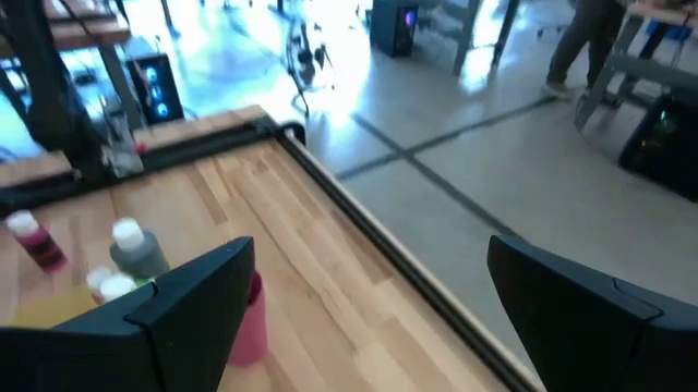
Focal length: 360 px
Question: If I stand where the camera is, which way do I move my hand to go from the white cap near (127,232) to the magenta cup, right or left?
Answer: right

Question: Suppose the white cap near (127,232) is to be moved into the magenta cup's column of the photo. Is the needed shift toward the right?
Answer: yes

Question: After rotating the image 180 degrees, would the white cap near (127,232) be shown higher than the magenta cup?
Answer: no

